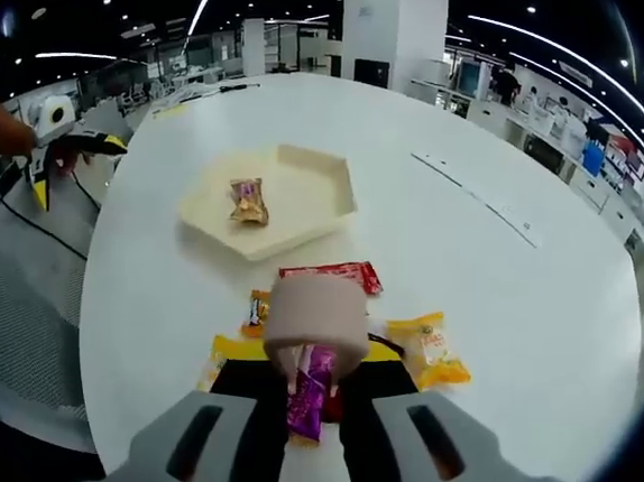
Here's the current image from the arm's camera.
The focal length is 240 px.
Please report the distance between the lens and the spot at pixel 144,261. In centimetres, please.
The depth is 21.7 centimetres.
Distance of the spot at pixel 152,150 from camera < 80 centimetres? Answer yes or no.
Yes.
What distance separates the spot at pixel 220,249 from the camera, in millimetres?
The depth is 237 millimetres.
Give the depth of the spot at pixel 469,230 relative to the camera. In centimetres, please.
27.4 centimetres, roughly.
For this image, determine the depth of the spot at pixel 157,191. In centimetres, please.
It's 31.6 centimetres away.
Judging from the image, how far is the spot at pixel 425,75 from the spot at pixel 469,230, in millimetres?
Somewhere around 2733 millimetres.
